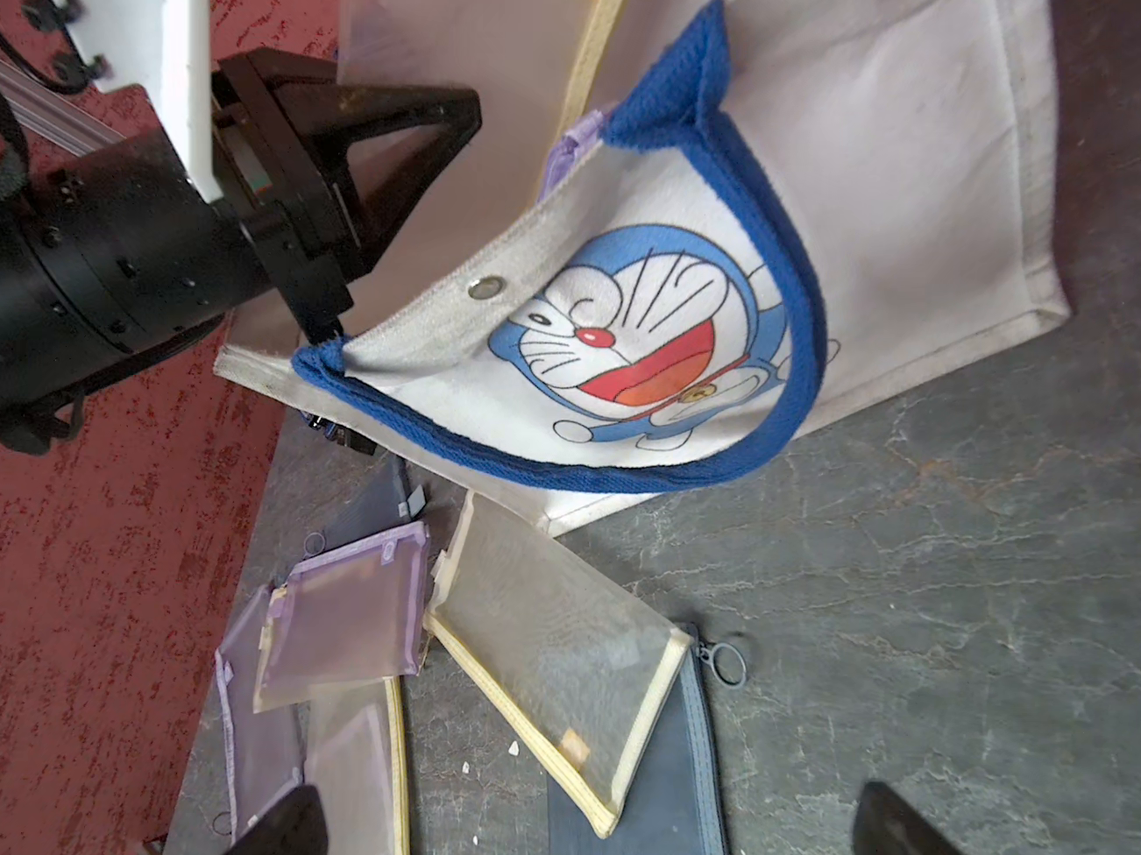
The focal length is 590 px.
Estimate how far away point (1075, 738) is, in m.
0.232
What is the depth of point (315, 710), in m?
0.540
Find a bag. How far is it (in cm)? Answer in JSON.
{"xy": [620, 298], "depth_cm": 22.7}
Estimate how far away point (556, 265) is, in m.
0.198
